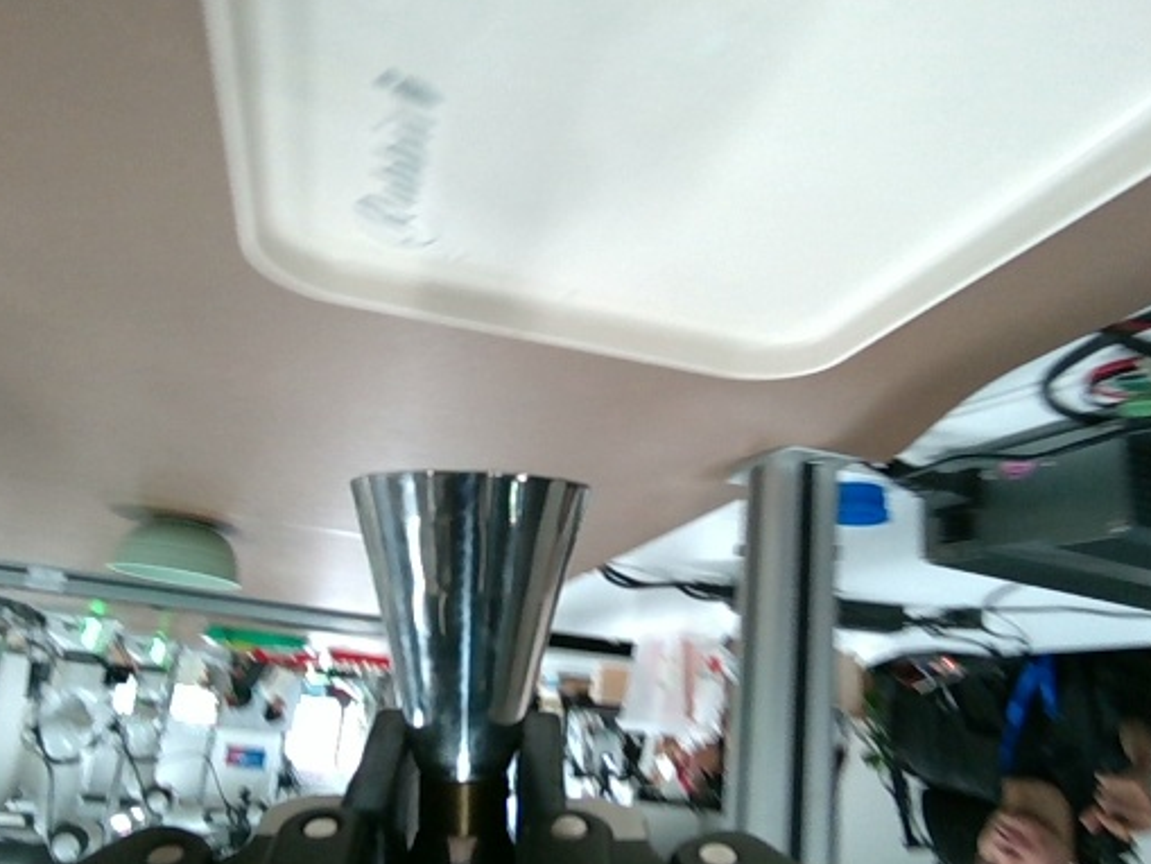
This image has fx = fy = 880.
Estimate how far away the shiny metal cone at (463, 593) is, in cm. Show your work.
Physical size ≈ 4.9 cm
Edge pixels: (455, 781), (469, 474)
Apparent size = √((469 - 455)² + (781 - 474)²) = 307 px
Distance from the camera = focal length · physical size / apparent size = 880 · 4.9 / 307 = 14.0 cm
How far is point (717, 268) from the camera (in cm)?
29.8
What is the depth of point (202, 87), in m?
0.237
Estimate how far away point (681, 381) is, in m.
0.393
